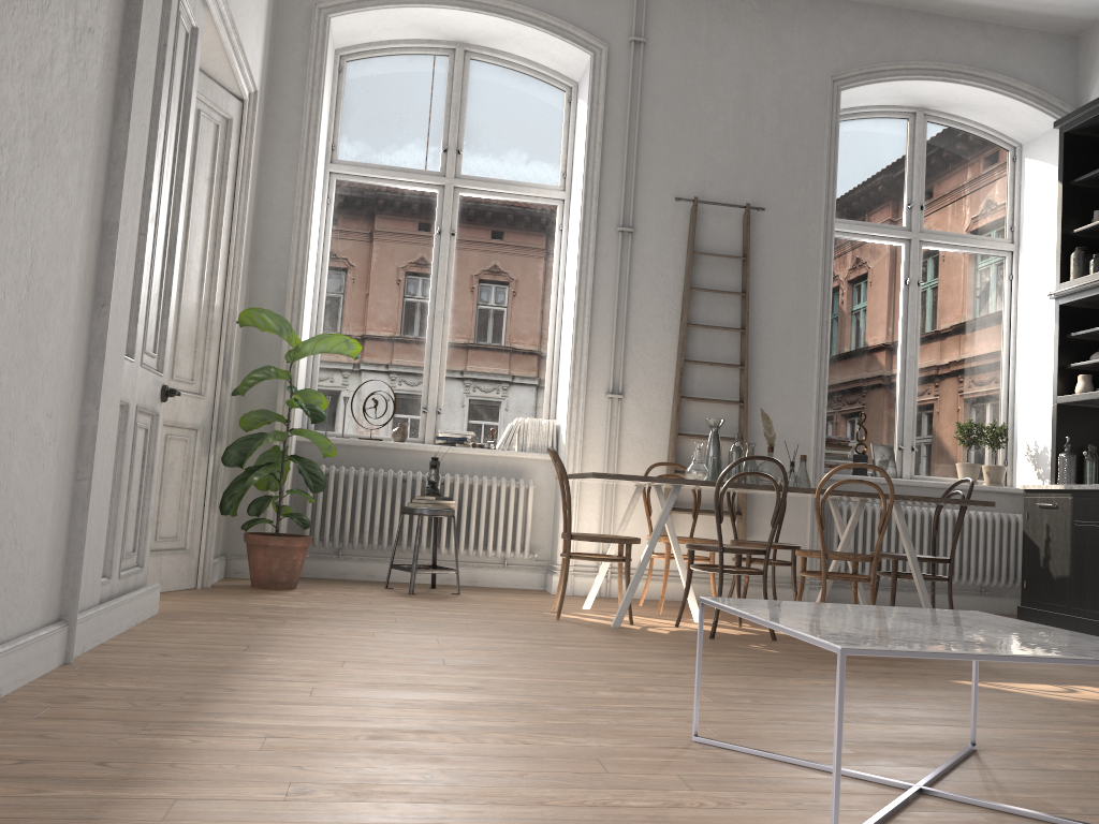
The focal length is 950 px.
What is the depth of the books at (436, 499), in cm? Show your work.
Edge pixels: (412, 500), (454, 500)
Actual size ≈ 26.9 cm
Size in the image = 454 - 412 = 42 px
Distance from the camera = focal length × actual size / size in the image = 950 × 26.9 / 42 = 608.5 cm
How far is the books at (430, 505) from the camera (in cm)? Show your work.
Edge pixels: (407, 503), (456, 505)
Actual size ≈ 31.1 cm
Size in the image = √((456 - 407)² + (505 - 503)²) = 49 px
Distance from the camera = focal length × actual size / size in the image = 950 × 31.1 / 49 = 603.0 cm
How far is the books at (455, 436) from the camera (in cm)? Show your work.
Edge pixels: (436, 435), (474, 435)
Actual size ≈ 26.7 cm
Size in the image = 474 - 436 = 38 px
Distance from the camera = focal length × actual size / size in the image = 950 × 26.7 / 38 = 667.5 cm
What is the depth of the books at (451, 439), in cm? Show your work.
Edge pixels: (435, 438), (471, 438)
Actual size ≈ 25.6 cm
Size in the image = 471 - 435 = 36 px
Distance from the camera = focal length × actual size / size in the image = 950 × 25.6 / 36 = 675.6 cm
